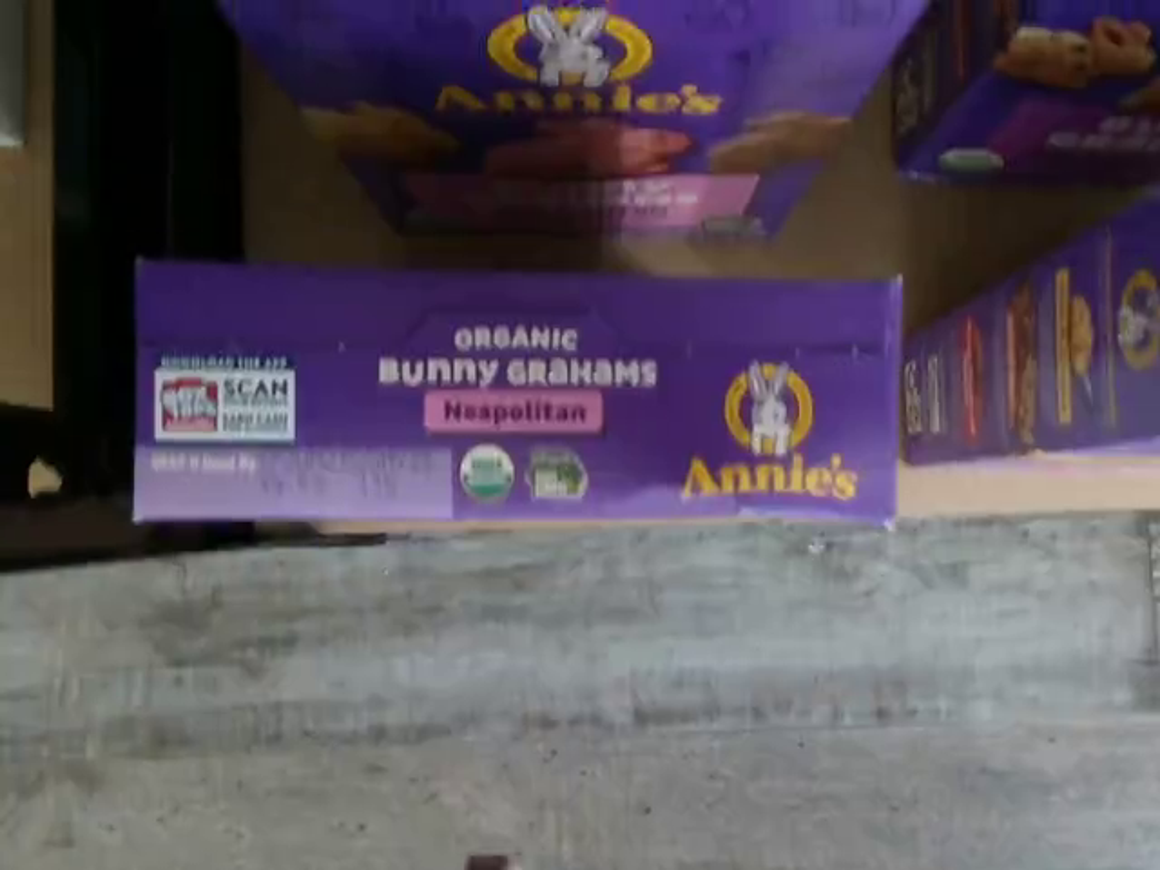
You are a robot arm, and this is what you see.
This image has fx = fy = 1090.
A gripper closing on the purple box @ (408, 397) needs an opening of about 4.4 centimeters.
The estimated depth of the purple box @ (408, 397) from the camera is 19.4 centimeters.
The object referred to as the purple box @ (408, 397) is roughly 13.5 centimeters long.
